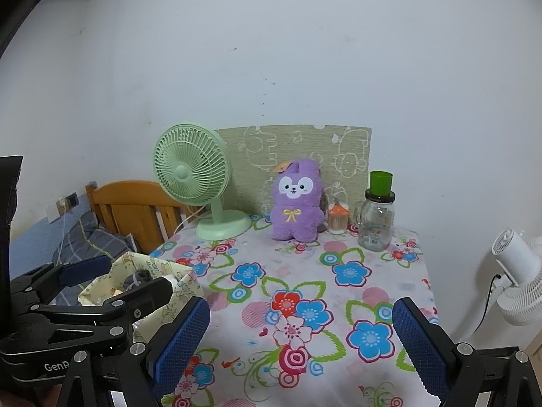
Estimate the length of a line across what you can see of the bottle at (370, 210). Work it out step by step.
Real size ≈ 9.1 cm
Opposite edges: (356, 209), (394, 212)
Size in the image = sqrt((394 - 356)^2 + (212 - 209)^2) = 38 px
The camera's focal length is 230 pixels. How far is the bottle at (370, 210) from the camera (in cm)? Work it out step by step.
Distance from the camera = focal length * real size / size in the image = 230 * 9.1 / 38 = 55.1 cm
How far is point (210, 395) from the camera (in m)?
0.245
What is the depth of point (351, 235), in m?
0.618
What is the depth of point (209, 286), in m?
0.448
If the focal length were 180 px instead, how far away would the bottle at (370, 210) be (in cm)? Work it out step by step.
Distance from the camera = focal length * real size / size in the image = 180 * 9.1 / 38 = 43.1 cm
